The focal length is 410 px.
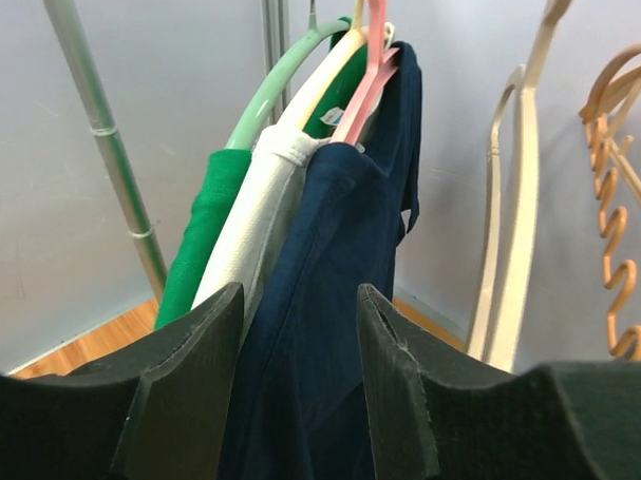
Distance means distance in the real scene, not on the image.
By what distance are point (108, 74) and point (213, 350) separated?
0.56 m

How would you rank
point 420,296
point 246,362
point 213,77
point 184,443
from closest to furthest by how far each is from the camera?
point 184,443 → point 246,362 → point 213,77 → point 420,296

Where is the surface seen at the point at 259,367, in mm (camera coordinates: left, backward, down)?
(21, -142, 44)

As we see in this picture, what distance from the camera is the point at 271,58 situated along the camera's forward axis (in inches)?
27.24

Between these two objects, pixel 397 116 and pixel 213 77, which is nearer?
pixel 397 116

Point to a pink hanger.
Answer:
(370,63)

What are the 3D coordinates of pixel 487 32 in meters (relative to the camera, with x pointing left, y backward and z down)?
(-0.186, -0.456, -0.232)

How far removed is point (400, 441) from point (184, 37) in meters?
0.65

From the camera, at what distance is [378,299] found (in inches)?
5.00

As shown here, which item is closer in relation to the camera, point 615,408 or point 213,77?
point 615,408

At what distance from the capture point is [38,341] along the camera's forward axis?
645 mm

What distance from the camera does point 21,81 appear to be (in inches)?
18.96

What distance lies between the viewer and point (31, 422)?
0.143 ft

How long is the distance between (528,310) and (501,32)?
359mm

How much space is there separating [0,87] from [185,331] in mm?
542

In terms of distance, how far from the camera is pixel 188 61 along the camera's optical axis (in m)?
0.61

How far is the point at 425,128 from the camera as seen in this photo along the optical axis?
0.57m

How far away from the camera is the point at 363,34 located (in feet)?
0.78
